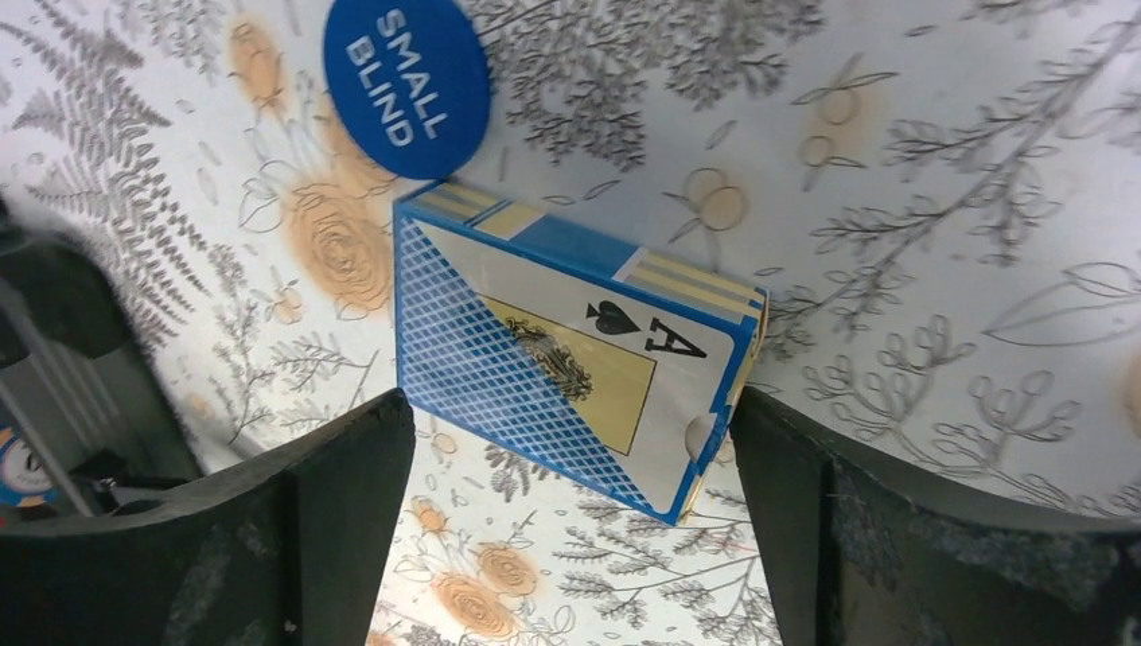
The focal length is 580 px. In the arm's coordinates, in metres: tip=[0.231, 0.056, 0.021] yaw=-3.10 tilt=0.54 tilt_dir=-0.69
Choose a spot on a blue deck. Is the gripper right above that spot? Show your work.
Blue deck: at (559, 357)
Going straight down, the gripper lands at: (572, 401)
Offset right in the image ~ 0.000 m
Offset up in the image ~ 0.017 m
Image right, in the arm's axes = (cos(yaw), sin(yaw)) = (cos(-3.10), sin(-3.10)) = (-0.999, -0.042)
Image up, in the arm's axes = (-sin(yaw), cos(yaw)) = (0.042, -0.999)
Move = offset right * image right + offset up * image up = 0.000 * (-0.999, -0.042) + 0.017 * (0.042, -0.999) = (0.001, -0.017) m
Goal = tip + move = (0.231, 0.056) + (0.001, -0.017) = (0.232, 0.039) m
Distance to move = sqrt(0.001**2 + (-0.017)**2) = 0.017 m
Lined up (within 0.02 m)? 0.017 < 0.02, so yes
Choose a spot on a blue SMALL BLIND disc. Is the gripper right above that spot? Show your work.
Blue SMALL BLIND disc: at (405, 85)
Going straight down, the gripper lands at: (572, 401)
Offset right in the image ~ -0.051 m
Offset up in the image ~ 0.071 m
Image right, in the arm's axes = (cos(yaw), sin(yaw)) = (cos(-3.10), sin(-3.10)) = (-0.999, -0.042)
Image up, in the arm's axes = (-sin(yaw), cos(yaw)) = (0.042, -0.999)
Move = offset right * image right + offset up * image up = -0.051 * (-0.999, -0.042) + 0.071 * (0.042, -0.999) = (0.054, -0.069) m
Goal = tip + move = (0.231, 0.056) + (0.054, -0.069) = (0.285, -0.013) m
Distance to move = sqrt(0.054**2 + (-0.069)**2) = 0.088 m
Lined up (within 0.02 m)? 0.088 >= 0.02, so no
